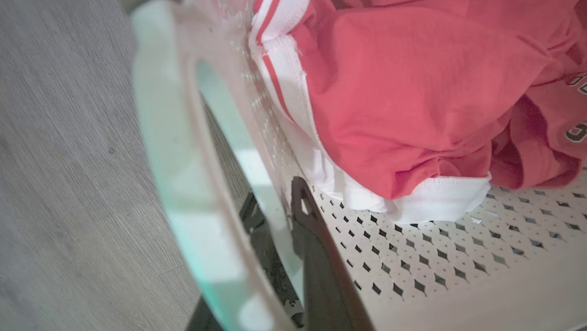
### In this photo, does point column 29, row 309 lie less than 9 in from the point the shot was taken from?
no

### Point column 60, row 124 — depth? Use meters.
roughly 0.349 m

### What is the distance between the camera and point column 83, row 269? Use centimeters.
roughly 42.0 cm

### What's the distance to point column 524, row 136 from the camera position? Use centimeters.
roughly 19.1 cm

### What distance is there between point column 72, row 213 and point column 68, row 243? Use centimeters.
roughly 6.2 cm

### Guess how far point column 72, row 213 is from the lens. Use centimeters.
roughly 38.9 cm

